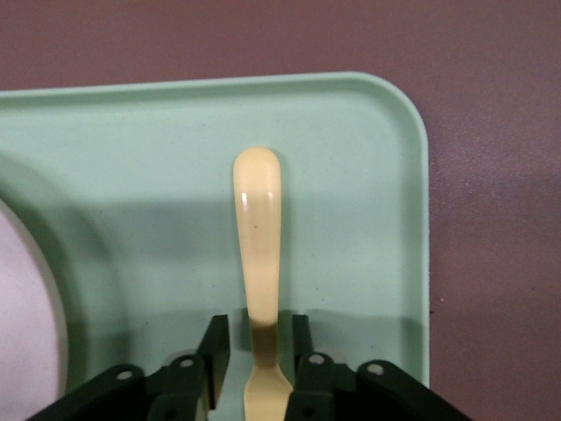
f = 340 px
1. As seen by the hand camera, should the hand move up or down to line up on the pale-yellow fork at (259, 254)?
up
